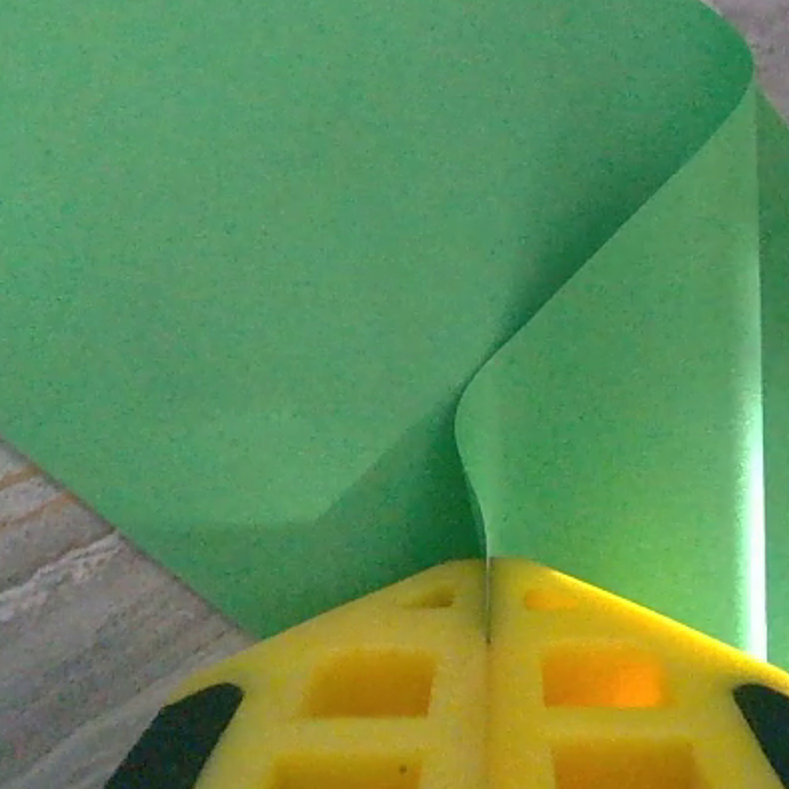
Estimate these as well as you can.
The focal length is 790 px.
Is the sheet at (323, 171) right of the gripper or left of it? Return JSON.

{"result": "left"}

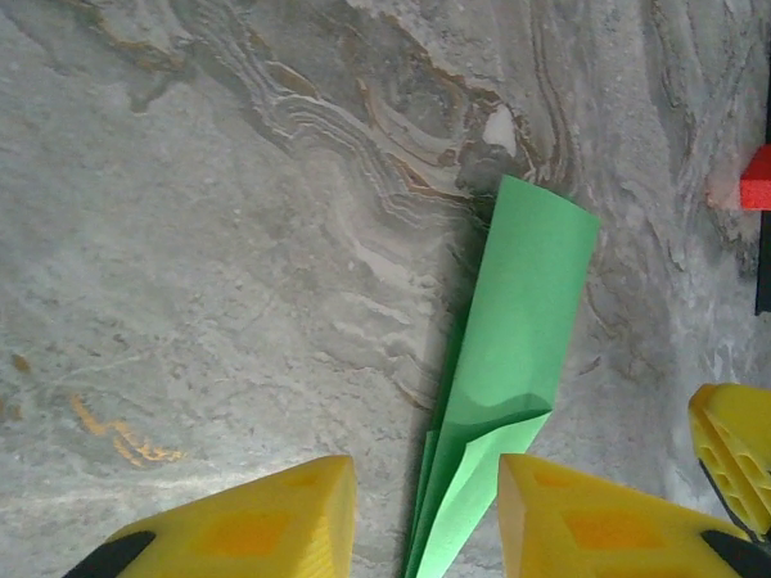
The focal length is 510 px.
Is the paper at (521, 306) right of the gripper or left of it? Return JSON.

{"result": "right"}

